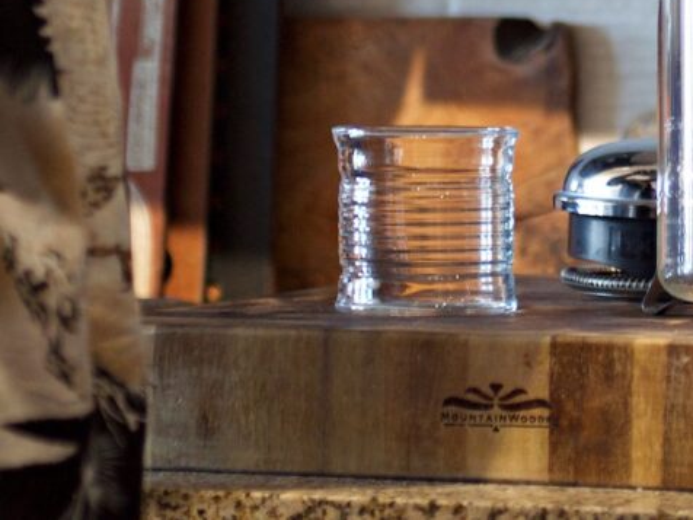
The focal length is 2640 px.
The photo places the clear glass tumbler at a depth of 112 centimetres.
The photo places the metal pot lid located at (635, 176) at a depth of 116 centimetres.
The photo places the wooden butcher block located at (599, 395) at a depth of 101 centimetres.
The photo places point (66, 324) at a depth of 88 centimetres.
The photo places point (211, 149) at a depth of 166 centimetres.
